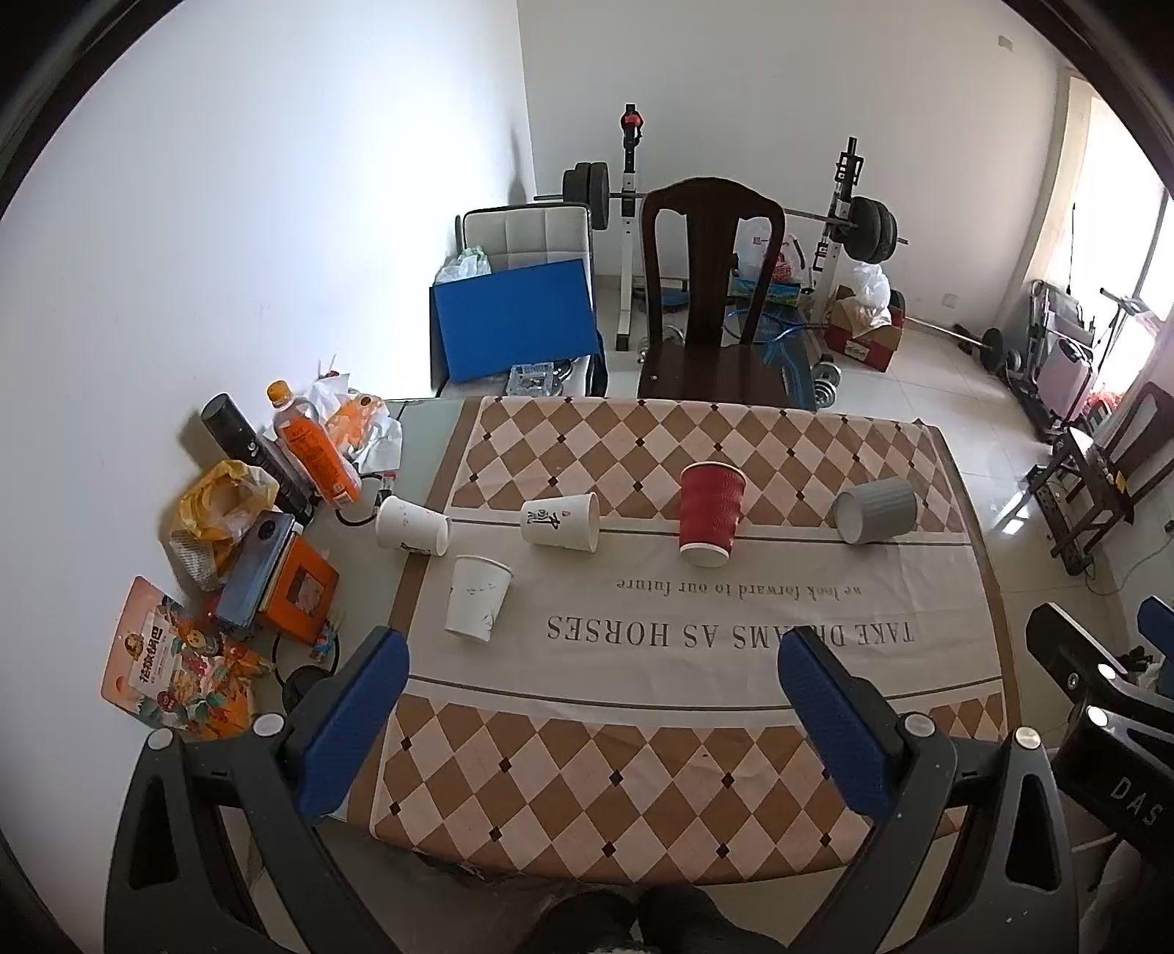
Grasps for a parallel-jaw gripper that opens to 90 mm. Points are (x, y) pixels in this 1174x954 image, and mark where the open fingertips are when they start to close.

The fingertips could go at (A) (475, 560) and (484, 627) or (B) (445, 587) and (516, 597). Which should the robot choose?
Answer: B

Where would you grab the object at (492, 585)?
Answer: [[447, 597], [506, 608]]

